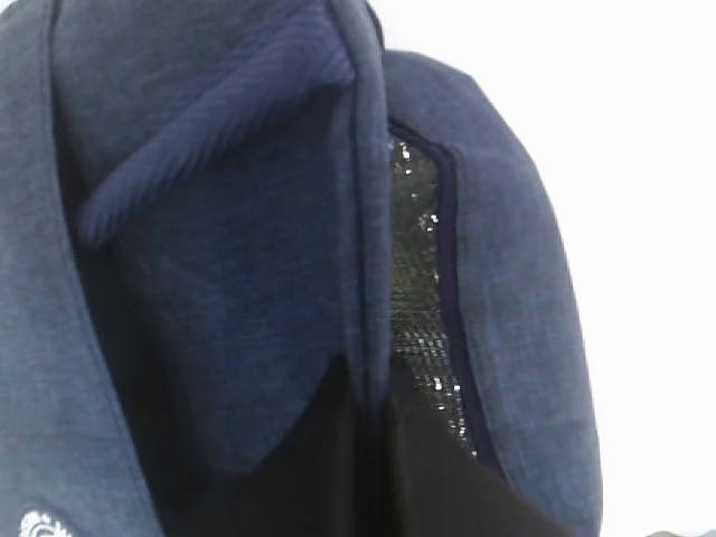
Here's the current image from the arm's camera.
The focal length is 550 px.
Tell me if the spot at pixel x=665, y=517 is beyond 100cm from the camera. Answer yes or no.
No.

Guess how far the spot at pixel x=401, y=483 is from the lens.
The depth is 7.3cm.

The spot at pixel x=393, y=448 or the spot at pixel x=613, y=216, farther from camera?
The spot at pixel x=613, y=216, I'd say.

